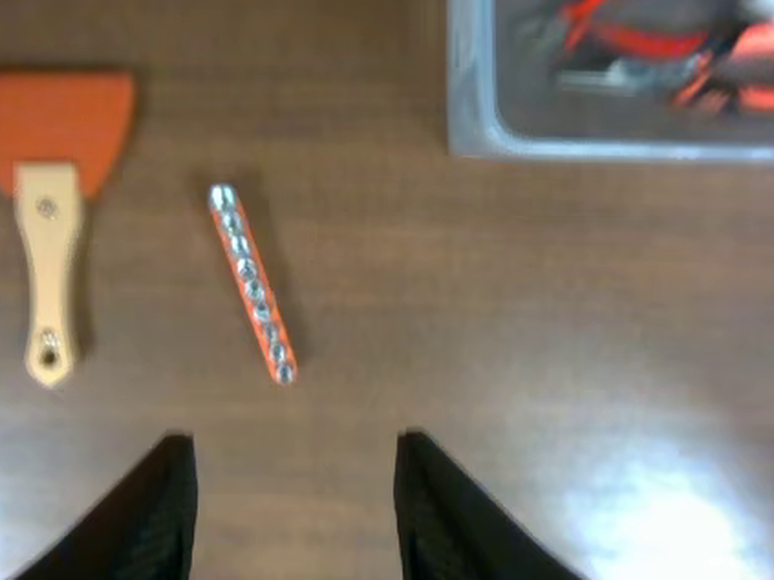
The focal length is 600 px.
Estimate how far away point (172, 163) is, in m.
0.361
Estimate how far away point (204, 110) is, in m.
0.361
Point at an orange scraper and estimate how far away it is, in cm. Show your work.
Location: (48, 119)
Edge pixels: (45, 385), (49, 74)
Apparent size = √((49 - 45)² + (385 - 74)²) = 311 px
Actual size ≈ 18.2 cm
Depth = focal length · actual size / apparent size = 600 · 18.2 / 311 = 35.1 cm
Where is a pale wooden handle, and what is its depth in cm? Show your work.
Location: (48, 198)
Edge pixels: (48, 163), (48, 386)
Apparent size = 386 - 163 = 223 px
Actual size ≈ 13.0 cm
Depth = focal length · actual size / apparent size = 600 · 13.0 / 223 = 35.0 cm
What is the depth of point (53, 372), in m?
0.345
